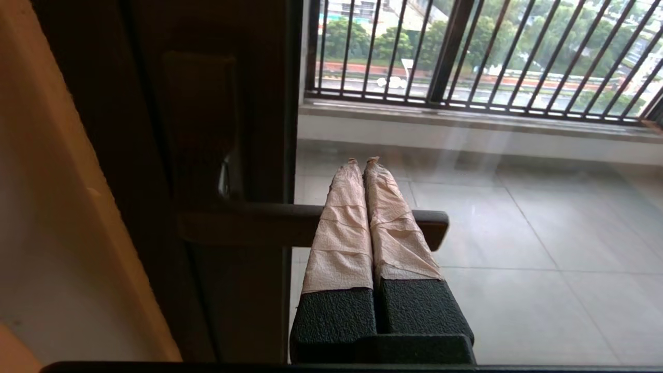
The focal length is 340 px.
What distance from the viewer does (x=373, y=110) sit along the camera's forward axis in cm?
189.2

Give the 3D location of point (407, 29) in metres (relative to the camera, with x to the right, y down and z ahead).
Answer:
(0.395, -0.837, 1.734)

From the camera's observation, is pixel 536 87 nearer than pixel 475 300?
No

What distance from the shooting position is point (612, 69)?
6.199 ft

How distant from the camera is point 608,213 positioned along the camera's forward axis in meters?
1.842

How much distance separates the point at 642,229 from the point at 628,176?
46.8 centimetres

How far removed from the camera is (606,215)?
183.1 centimetres

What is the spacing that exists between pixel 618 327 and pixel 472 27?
1.503 meters

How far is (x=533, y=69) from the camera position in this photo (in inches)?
74.71

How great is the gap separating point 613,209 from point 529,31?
1079 millimetres

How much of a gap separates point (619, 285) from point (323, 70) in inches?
68.88

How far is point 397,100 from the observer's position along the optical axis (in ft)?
6.391

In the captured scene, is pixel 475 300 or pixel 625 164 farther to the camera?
pixel 625 164

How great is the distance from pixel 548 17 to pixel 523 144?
2.235ft

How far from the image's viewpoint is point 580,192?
6.469ft

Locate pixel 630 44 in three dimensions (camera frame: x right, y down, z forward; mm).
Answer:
(1592, -788, 1785)

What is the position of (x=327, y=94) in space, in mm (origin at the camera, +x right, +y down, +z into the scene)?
(-23, -550, 1904)

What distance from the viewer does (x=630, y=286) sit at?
1499 mm

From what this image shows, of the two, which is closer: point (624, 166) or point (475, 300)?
point (475, 300)

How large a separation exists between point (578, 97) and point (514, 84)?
1.377ft

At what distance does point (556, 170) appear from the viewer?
6.900ft
